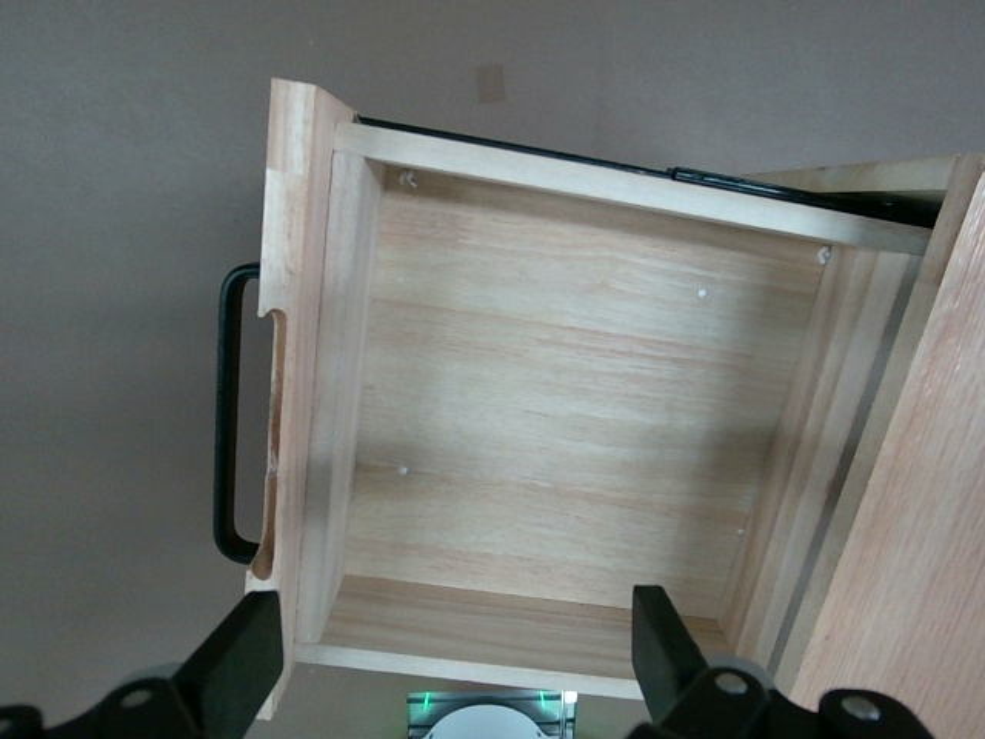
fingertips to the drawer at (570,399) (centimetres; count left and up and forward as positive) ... [-5.8, +0.5, +20.9]
